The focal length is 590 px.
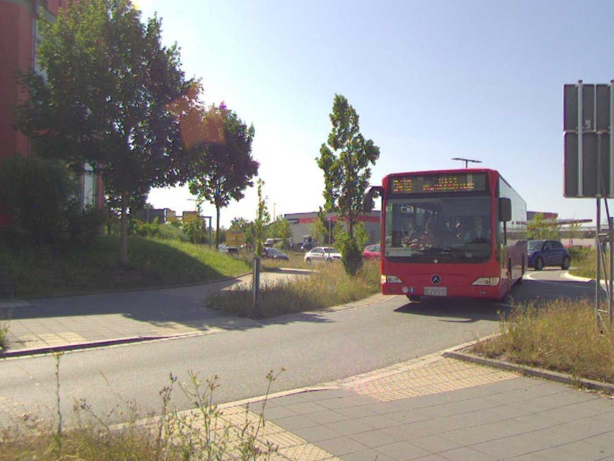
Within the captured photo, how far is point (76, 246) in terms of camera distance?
19.5 meters

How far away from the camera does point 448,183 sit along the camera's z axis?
41.6 feet

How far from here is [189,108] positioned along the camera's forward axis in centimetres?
1683

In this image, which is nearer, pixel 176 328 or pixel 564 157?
pixel 564 157

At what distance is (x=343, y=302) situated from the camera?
529 inches

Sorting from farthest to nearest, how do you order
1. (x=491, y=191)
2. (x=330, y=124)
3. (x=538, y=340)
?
(x=330, y=124) > (x=491, y=191) > (x=538, y=340)

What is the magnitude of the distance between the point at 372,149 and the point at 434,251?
7.81m

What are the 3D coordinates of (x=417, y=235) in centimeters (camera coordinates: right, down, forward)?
(281, 13, 1503)

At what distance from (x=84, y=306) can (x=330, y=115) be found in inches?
432

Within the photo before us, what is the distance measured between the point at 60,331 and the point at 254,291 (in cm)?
424

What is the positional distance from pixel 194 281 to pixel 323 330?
898cm

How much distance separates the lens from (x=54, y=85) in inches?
602

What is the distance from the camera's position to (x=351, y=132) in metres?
19.8

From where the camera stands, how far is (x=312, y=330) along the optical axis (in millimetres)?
9614

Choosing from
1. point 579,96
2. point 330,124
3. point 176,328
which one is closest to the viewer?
point 579,96

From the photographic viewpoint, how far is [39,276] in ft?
49.8

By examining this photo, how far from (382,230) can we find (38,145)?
31.6ft

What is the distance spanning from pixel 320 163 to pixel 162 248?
718 centimetres

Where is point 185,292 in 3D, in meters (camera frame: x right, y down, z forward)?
(-3.07, 1.49, 14.73)

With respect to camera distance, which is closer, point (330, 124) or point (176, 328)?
point (176, 328)

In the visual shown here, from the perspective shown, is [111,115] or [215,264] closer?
[111,115]

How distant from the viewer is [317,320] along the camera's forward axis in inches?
414

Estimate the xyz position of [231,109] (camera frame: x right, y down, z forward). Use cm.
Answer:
(-401, -612, 3109)
